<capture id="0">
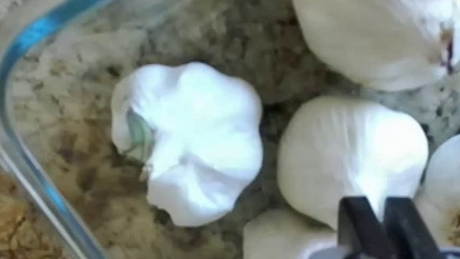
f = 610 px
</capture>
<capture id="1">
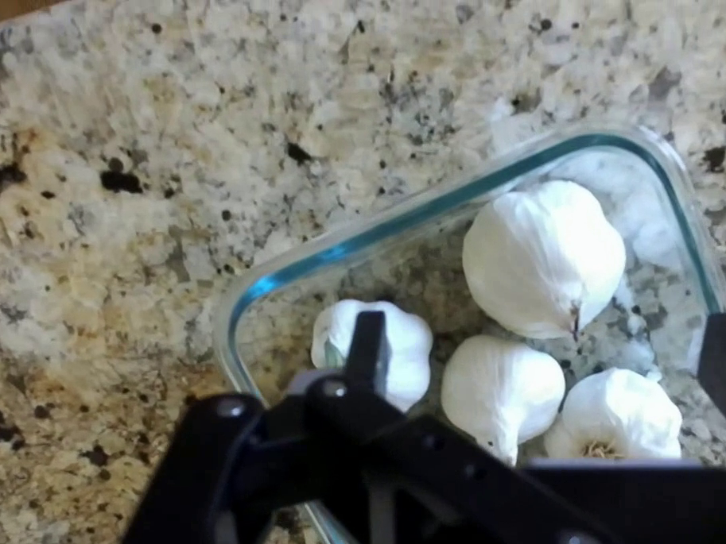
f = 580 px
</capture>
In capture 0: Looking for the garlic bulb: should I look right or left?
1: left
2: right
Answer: 2
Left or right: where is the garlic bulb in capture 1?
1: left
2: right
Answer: 2
